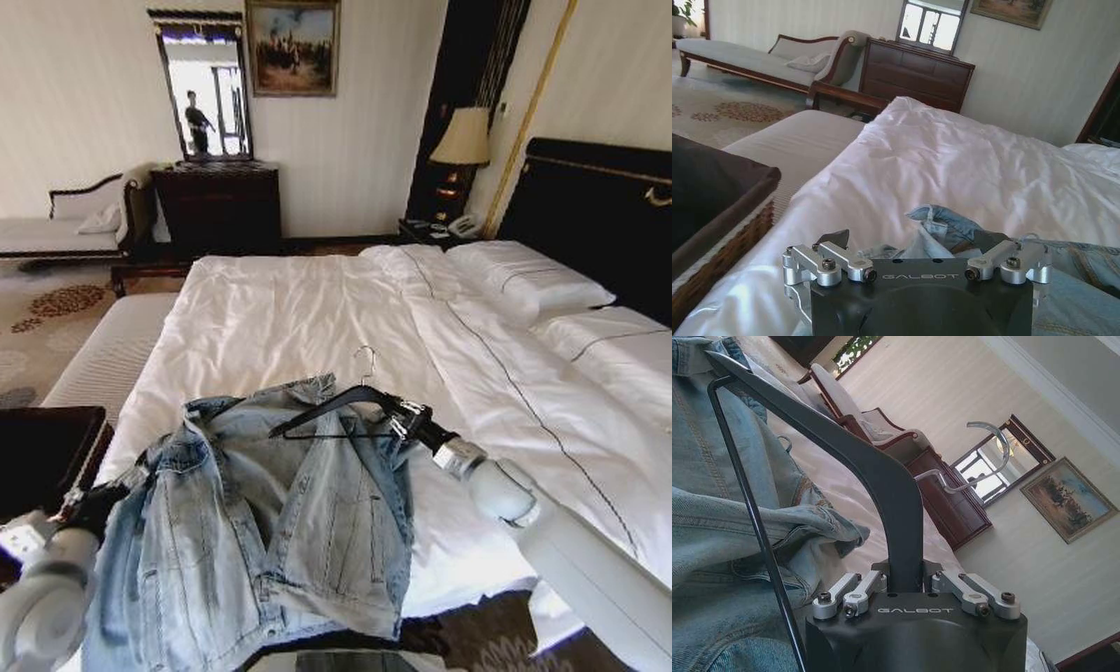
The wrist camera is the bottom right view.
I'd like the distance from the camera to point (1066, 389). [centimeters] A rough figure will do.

312 cm from the camera.

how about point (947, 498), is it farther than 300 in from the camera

Nope.

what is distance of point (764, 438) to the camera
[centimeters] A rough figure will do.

It's about 49 cm away.

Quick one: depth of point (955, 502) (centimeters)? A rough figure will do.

Roughly 303 cm.

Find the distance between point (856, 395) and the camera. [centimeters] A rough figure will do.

It's roughly 422 cm from the lens.

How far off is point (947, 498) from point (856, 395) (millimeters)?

Roughly 2307 mm.

